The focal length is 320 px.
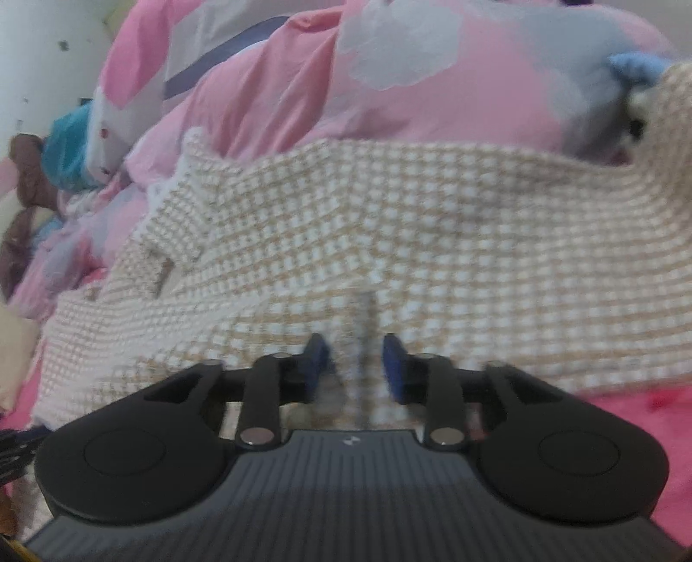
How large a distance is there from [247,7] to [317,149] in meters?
0.26

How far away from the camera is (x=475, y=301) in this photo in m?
0.15

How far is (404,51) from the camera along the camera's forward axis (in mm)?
184

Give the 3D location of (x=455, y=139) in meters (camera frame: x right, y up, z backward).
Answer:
(0.062, 0.080, -0.177)

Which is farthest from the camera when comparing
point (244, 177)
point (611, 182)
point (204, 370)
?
point (244, 177)

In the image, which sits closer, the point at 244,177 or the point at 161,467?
the point at 161,467

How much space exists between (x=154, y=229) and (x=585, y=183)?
338mm

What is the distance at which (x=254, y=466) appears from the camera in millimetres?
48

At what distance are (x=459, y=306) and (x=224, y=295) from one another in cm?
15.4

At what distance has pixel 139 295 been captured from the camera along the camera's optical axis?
0.27 meters

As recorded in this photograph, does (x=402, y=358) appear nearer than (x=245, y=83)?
Yes

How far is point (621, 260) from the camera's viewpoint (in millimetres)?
123

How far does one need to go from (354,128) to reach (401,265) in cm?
10.0

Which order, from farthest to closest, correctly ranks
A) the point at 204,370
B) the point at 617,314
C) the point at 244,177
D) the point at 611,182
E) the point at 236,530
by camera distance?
the point at 244,177 → the point at 611,182 → the point at 617,314 → the point at 204,370 → the point at 236,530

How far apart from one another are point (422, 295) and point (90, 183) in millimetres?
689

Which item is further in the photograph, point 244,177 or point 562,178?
point 244,177

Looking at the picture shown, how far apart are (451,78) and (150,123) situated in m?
0.47

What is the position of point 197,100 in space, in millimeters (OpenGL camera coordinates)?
(-163, 177, -273)

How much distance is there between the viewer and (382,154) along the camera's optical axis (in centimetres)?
18.9

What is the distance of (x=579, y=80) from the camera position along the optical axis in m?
0.14

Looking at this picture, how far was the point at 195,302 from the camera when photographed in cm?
22.3

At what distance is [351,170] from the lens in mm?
196

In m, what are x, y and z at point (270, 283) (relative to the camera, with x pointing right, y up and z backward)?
(-0.053, -0.007, -0.201)
